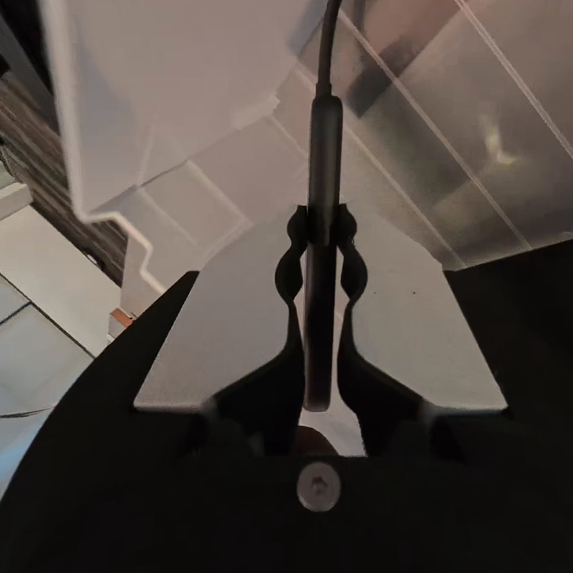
How far away does the slim black USB hub @ [323, 162] sit from the point where this was shot, in millimetres?
About 115mm.
How far away does point [270, 255] sit from the point where this was shot, in millimetres?
About 99mm.
quick q: point [324, 378] farther from cam than point [157, 400]? Reply YES or NO.
YES.
From the camera, how far is point [287, 223], in millimetres?
About 110mm.
What's the depth of point [273, 206] in this frame, in millimetres?
About 178mm.
Tell me how far it is between point [157, 400] and the slim black USB hub @ [323, 162]. (in millimetres)
About 84mm.
Which has the larger depth value, point [547, 73] or point [145, 449]?
Point [547, 73].
